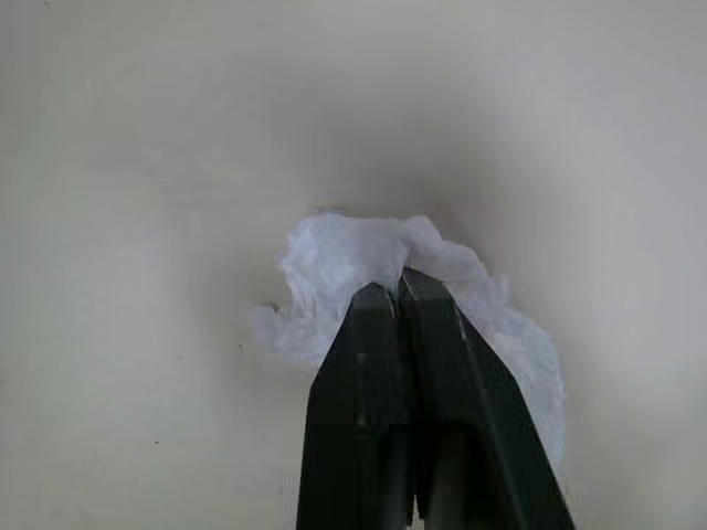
Is the gap between the camera and the crumpled tissue at [333, 277] smaller than 2.4 inches? Yes or no?
no
closer to camera: the spot at [418, 367] or the spot at [267, 257]?
the spot at [418, 367]
The spot at [520, 356] is how far from the crumpled tissue at [333, 277] (inches)? No need to be exact.
2 inches
